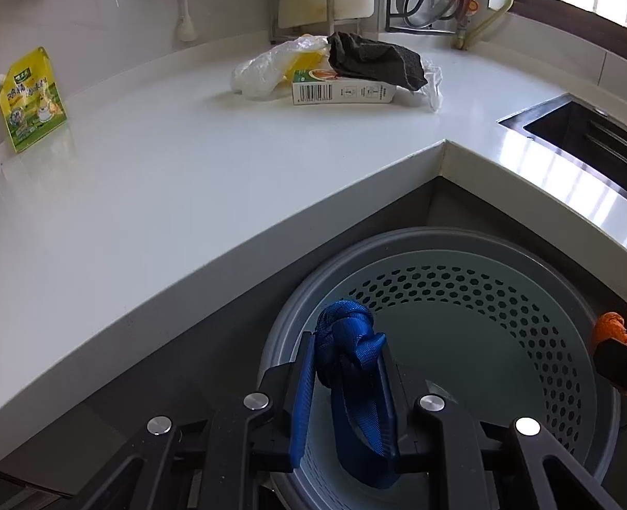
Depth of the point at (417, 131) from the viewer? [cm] 25 cm.
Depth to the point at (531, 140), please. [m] Somewhere near 0.25 m.
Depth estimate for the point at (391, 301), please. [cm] It's 30 cm away.
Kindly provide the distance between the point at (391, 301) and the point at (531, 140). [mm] Around 220 mm, point to point.
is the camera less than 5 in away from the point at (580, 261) No
